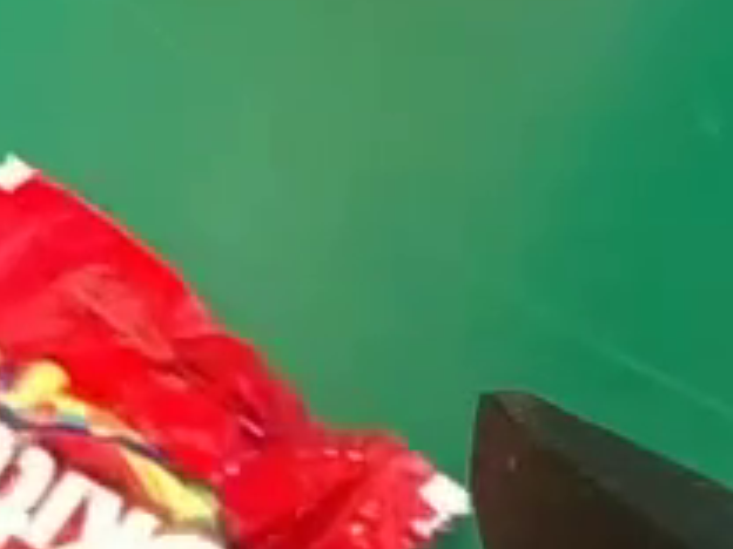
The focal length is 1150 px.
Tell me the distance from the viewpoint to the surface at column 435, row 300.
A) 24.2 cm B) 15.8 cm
B
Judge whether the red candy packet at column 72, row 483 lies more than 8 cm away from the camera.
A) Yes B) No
A
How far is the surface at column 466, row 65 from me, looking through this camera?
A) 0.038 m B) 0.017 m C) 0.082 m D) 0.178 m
D
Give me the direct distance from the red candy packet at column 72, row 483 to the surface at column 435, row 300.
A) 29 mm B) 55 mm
B
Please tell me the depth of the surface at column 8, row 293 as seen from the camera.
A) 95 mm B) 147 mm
B
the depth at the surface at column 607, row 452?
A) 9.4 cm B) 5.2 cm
A
